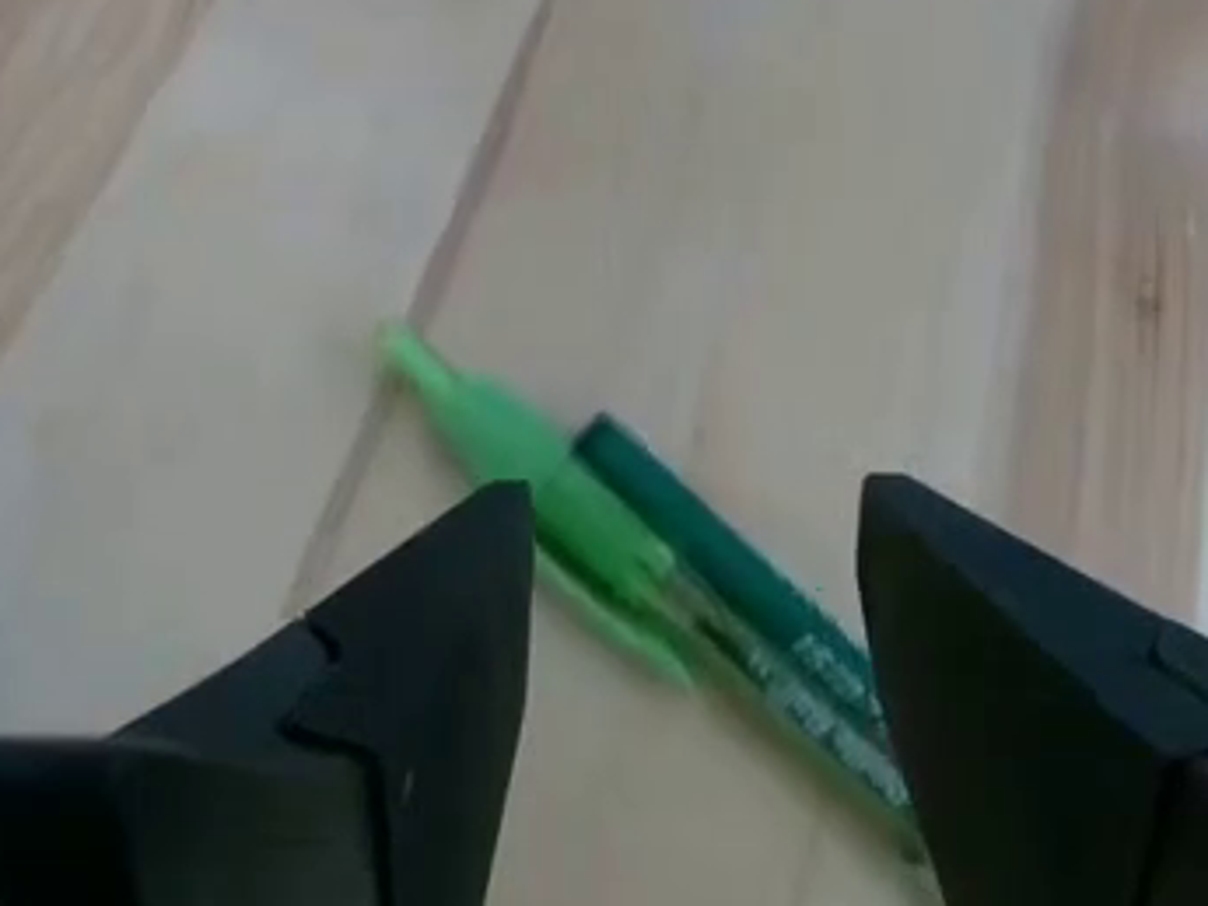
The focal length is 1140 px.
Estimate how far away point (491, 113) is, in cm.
17.3
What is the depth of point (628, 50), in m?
0.18
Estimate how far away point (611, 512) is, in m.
0.15
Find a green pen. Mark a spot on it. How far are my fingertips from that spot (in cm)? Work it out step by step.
Where the fingertips would meet: pixel (704, 533), depth: about 11.0 cm
Green pen: pixel (635, 592), depth: about 14.7 cm
Ahead = object depth - fingertip depth = 14.7 - 11.0 = 3.7 cm
Right of the fingertips: about -0.5 cm
Down from the fingertips: about 1.4 cm
Straight-line distance = sqrt(ahead^2 + right^2 + down^2) = sqrt(3.7^2 + (-0.5)^2 + 1.4^2) = 4.0 cm
